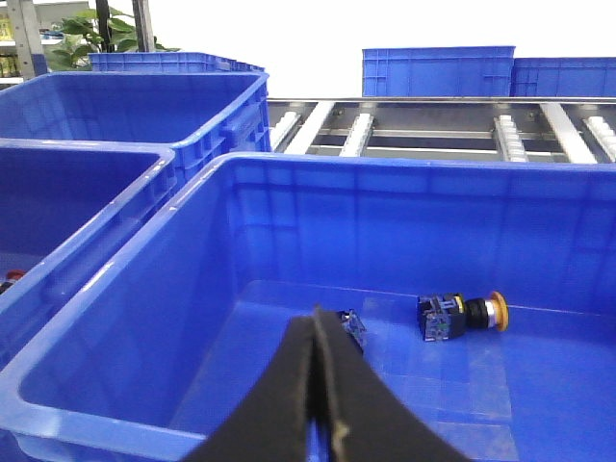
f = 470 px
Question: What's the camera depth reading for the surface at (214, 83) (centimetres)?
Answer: 76.4

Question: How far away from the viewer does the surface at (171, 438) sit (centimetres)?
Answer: 21.8

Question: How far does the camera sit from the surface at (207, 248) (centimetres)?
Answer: 43.8

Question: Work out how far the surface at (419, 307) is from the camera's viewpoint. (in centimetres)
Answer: 45.3

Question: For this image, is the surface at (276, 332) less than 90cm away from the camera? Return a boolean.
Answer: True

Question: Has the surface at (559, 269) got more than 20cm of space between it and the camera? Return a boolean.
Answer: True

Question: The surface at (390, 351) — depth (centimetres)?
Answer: 43.7

